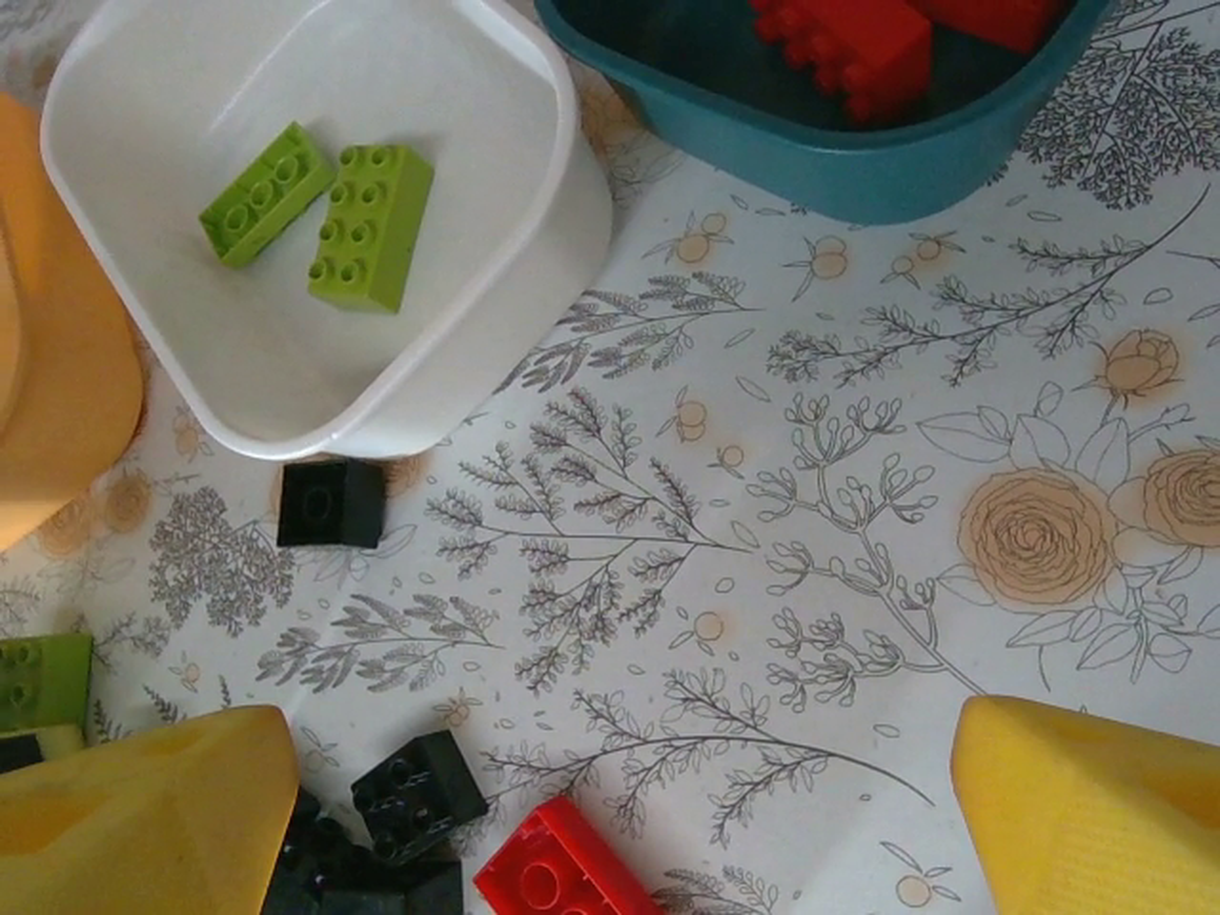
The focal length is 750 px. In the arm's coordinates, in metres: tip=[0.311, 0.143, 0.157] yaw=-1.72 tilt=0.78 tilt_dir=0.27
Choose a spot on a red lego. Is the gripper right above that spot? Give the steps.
Red lego: at (553, 877)
Going straight down, the gripper lands at: (800, 685)
Offset right in the picture: about -0.073 m
Offset up in the picture: about -0.053 m
Picture right, in the arm's axes = (cos(yaw), sin(yaw)) = (cos(-1.72), sin(-1.72)) = (-0.149, -0.989)
Picture up, in the arm's axes = (-sin(yaw), cos(yaw)) = (0.989, -0.149)
Move = offset right * picture right + offset up * picture up = -0.073 * (-0.149, -0.989) + (-0.053) * (0.989, -0.149) = (-0.042, 0.080) m
Target = tip + move = (0.311, 0.143) + (-0.042, 0.080) = (0.269, 0.223) m
Distance to move = sqrt((-0.042)^2 + 0.080^2) = 0.090 m
Lined up (within 0.02 m)? 0.090 >= 0.02, so no
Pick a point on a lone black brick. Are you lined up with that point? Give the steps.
Lone black brick: at (328, 504)
Going straight down, the gripper lands at: (800, 685)
Offset right in the picture: about -0.159 m
Offset up in the picture: about 0.065 m
Picture right, in the arm's axes = (cos(yaw), sin(yaw)) = (cos(-1.72), sin(-1.72)) = (-0.149, -0.989)
Picture up, in the arm's axes = (-sin(yaw), cos(yaw)) = (0.989, -0.149)
Move = offset right * picture right + offset up * picture up = -0.159 * (-0.149, -0.989) + 0.065 * (0.989, -0.149) = (0.088, 0.148) m
Target = tip + move = (0.311, 0.143) + (0.088, 0.148) = (0.399, 0.291) m
Distance to move = sqrt(0.088^2 + 0.148^2) = 0.172 m
Lined up (within 0.02 m)? 0.172 >= 0.02, so no
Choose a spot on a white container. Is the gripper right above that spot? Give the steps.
White container: at (525, 229)
Going straight down, the gripper lands at: (800, 685)
Offset right in the picture: about -0.056 m
Offset up in the picture: about 0.127 m
Picture right, in the arm's axes = (cos(yaw), sin(yaw)) = (cos(-1.72), sin(-1.72)) = (-0.149, -0.989)
Picture up, in the arm's axes = (-sin(yaw), cos(yaw)) = (0.989, -0.149)
Move = offset right * picture right + offset up * picture up = -0.056 * (-0.149, -0.989) + 0.127 * (0.989, -0.149) = (0.134, 0.036) m
Target = tip + move = (0.311, 0.143) + (0.134, 0.036) = (0.445, 0.179) m
Distance to move = sqrt(0.134^2 + 0.036^2) = 0.139 m
Lined up (within 0.02 m)? 0.139 >= 0.02, so no
